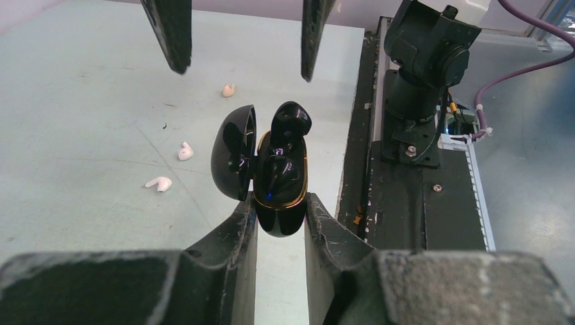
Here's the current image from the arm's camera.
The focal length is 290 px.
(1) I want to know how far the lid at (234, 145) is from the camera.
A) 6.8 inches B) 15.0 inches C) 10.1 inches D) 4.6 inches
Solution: D
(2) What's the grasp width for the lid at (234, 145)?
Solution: 0.7 inches
